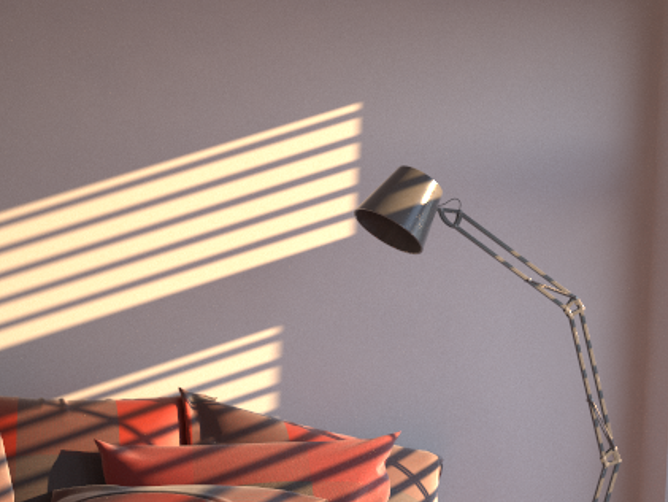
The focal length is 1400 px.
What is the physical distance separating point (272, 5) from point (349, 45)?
9.6 inches

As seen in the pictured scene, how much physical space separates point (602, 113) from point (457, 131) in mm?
434

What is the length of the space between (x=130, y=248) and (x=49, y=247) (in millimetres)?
220

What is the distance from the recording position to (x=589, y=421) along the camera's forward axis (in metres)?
4.06

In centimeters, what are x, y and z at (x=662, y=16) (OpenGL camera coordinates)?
(96, 68, -420)

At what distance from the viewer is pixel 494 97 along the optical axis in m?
4.10

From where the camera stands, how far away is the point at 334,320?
3.96 metres

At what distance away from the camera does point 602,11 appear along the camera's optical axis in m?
4.17

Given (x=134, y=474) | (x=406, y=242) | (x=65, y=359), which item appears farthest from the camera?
(x=65, y=359)

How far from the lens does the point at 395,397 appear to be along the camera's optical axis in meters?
3.97

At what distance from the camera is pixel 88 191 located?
3879 mm

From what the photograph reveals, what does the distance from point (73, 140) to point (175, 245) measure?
398mm

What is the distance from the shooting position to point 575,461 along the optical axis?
405 centimetres

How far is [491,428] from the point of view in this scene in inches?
158

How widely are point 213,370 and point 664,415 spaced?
127 cm

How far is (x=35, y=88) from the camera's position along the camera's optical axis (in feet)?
12.7

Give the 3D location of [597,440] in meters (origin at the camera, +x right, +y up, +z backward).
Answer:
(0.69, -0.50, -3.66)

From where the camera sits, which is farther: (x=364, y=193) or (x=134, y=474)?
(x=364, y=193)

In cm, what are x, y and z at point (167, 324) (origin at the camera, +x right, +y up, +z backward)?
(-46, -20, -388)

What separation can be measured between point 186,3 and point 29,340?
3.38 ft

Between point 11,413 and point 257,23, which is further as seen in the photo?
point 257,23

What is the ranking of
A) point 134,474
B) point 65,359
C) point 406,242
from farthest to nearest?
point 65,359 > point 406,242 > point 134,474

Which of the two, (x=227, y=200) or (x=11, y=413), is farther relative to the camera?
(x=227, y=200)
